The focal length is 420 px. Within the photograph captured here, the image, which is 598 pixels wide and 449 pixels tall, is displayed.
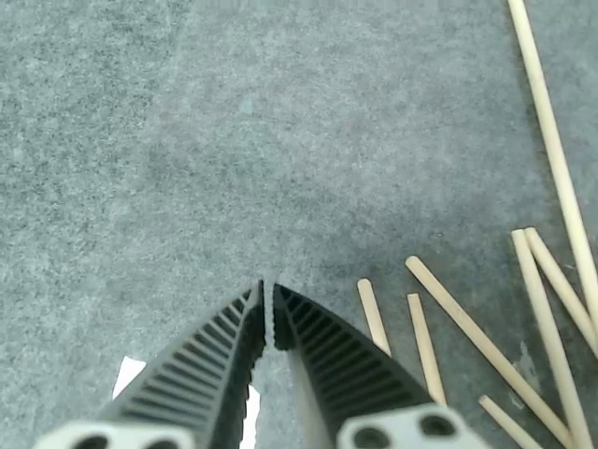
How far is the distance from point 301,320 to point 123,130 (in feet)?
0.46

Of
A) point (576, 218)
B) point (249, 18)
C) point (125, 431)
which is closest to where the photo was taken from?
point (125, 431)

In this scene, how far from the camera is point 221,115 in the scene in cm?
19.9

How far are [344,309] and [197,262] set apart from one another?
0.07 meters

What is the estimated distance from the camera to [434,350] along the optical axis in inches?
6.98

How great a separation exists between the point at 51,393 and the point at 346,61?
201 millimetres

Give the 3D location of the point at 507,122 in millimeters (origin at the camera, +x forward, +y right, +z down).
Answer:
(188, 94, -46)

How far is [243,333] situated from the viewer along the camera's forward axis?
0.345 ft

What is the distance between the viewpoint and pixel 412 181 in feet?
0.62

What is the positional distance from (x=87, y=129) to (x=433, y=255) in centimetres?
17.2

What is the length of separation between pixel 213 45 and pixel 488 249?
0.16 metres

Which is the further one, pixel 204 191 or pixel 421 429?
pixel 204 191

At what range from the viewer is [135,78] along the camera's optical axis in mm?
206

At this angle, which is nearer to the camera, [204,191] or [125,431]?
[125,431]

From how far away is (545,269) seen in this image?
177 mm

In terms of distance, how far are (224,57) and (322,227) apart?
95 mm

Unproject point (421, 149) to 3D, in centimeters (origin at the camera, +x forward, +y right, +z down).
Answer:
(19.0, 5.6, -3.4)

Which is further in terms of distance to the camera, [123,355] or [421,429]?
[123,355]

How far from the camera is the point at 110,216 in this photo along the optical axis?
197mm

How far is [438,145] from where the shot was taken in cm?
18.9

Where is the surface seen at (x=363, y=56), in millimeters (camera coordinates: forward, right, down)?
(198, 31, -78)

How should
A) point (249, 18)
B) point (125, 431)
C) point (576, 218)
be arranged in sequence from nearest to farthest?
point (125, 431) → point (576, 218) → point (249, 18)

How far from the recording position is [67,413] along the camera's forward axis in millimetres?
185
